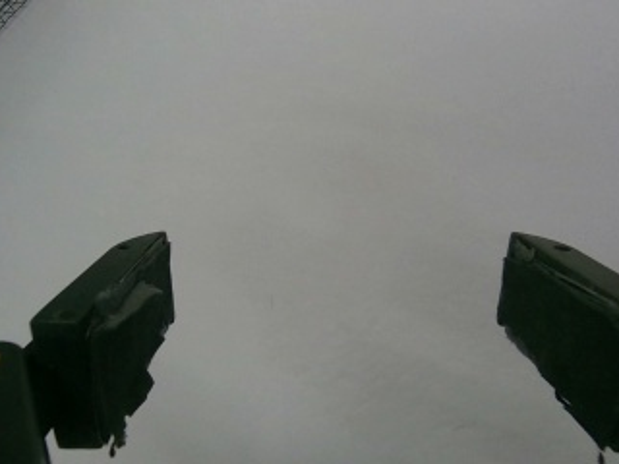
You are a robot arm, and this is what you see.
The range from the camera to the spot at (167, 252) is 92 mm.
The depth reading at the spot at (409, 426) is 150 mm.
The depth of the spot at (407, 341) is 163 mm.
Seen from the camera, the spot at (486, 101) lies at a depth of 204 mm.
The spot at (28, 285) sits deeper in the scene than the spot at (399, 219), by 35 mm.
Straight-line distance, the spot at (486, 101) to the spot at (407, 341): 122 mm.
